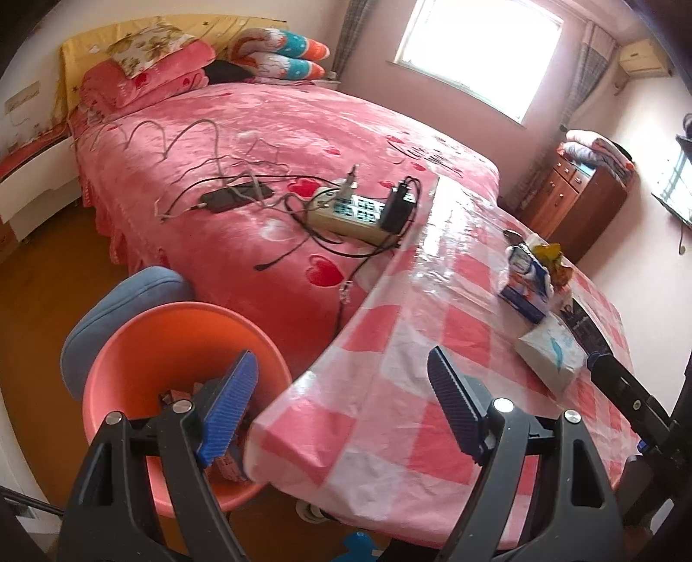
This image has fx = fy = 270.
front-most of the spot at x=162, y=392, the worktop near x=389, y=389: worktop near x=389, y=389
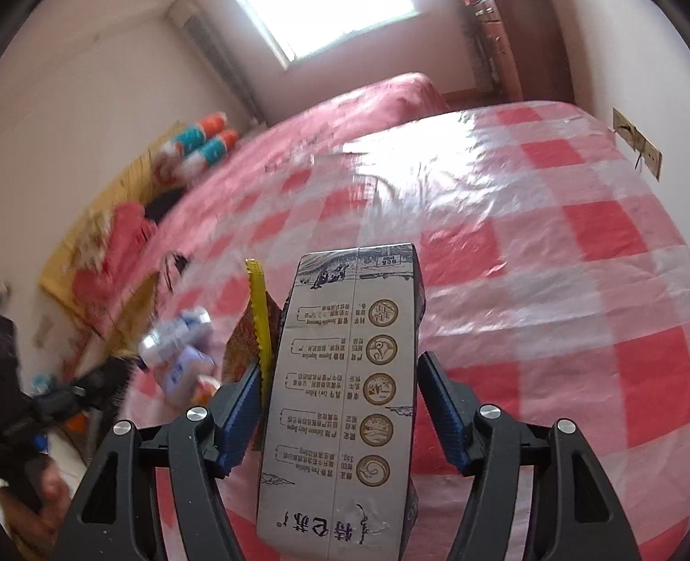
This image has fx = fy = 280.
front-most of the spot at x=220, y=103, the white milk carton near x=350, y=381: white milk carton near x=350, y=381
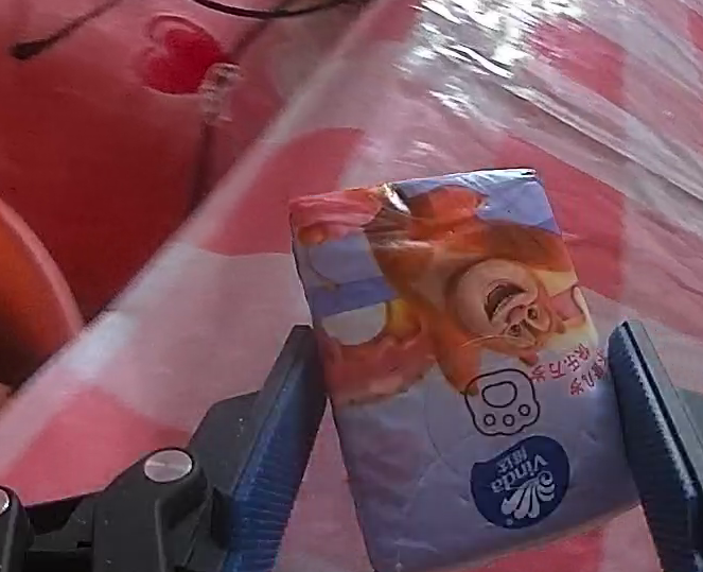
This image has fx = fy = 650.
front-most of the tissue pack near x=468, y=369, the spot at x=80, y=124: tissue pack near x=468, y=369
